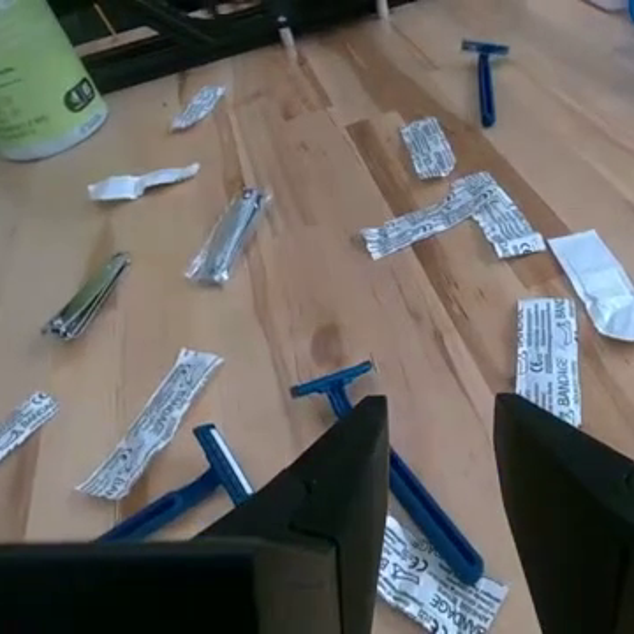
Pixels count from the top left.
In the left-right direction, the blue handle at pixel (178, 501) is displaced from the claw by one hundred five millimetres left.
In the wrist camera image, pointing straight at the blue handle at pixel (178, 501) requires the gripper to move down.
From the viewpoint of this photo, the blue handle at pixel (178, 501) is two hundred forty-seven millimetres away.
